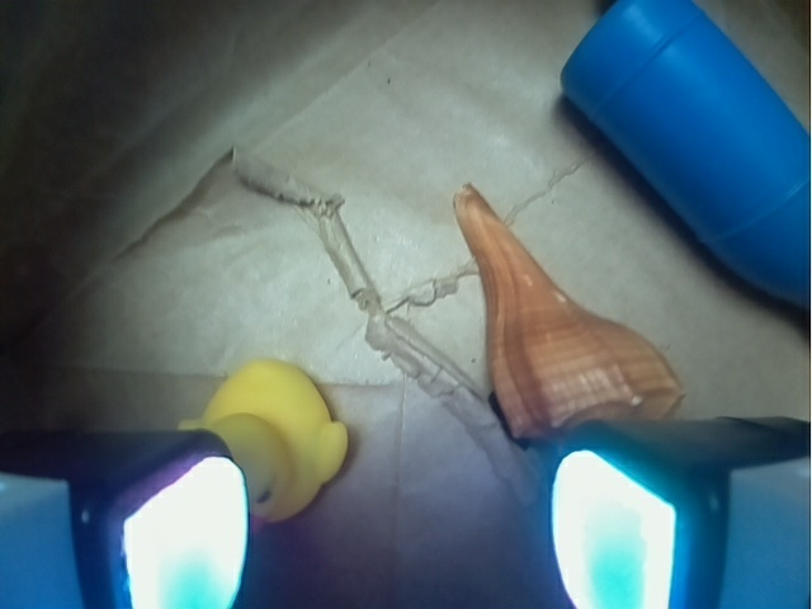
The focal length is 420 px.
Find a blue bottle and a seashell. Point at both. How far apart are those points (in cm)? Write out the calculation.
Blue bottle: pixel (703, 133), depth ≈ 8.3 cm
Seashell: pixel (558, 336), depth ≈ 8.1 cm
Gap in the image plane ≈ 5.4 cm
Depth gap = 8.3 - 8.1 = 0.2 cm
Distance = √(gap in the image plane² + depth gap²) = √(5.4² + 0.2²) = 5.4 cm
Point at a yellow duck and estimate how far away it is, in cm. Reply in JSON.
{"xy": [277, 430], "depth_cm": 8.6}
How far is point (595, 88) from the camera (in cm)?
9.2
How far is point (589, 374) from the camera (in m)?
0.075
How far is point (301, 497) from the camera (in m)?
0.088
